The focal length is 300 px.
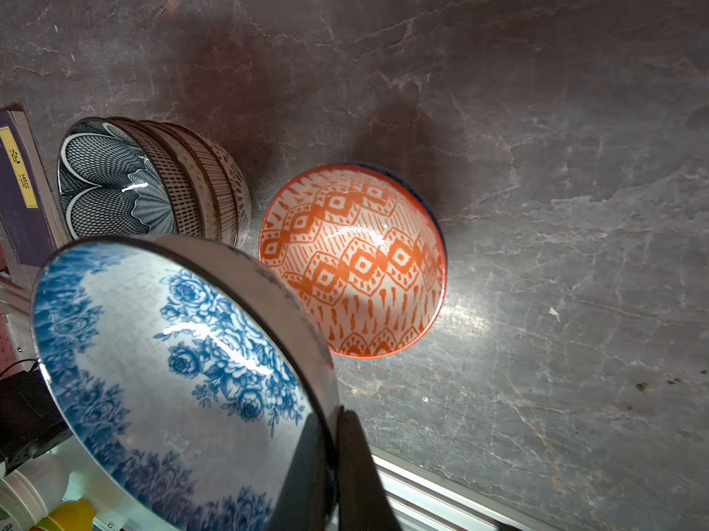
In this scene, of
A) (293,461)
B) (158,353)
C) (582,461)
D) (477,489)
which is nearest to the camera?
(293,461)

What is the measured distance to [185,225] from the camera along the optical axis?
165 millimetres

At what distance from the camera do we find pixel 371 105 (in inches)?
8.48

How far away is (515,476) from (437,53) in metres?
0.324

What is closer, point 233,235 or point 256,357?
point 256,357

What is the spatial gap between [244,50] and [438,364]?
0.289 m

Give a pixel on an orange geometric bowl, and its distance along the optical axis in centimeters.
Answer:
(355,263), 23.2 centimeters

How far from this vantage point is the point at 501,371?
9.91 inches

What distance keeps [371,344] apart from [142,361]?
13.1cm

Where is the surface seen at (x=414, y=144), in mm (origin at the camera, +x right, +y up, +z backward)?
(41, 81, -216)

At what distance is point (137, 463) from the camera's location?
4.83 inches

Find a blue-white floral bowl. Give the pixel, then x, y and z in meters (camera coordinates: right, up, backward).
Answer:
[166,367], at (-0.088, -0.044, -0.133)

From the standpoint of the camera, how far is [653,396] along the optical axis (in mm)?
226

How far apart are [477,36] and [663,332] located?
0.211 metres

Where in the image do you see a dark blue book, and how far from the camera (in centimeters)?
[14, 184], 34.9 centimeters

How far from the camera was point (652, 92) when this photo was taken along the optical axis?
0.578ft

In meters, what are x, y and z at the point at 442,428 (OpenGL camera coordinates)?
(0.080, -0.140, -0.285)

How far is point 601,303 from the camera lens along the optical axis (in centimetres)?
21.6

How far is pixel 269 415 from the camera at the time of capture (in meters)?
0.134

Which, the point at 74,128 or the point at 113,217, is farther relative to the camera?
the point at 113,217
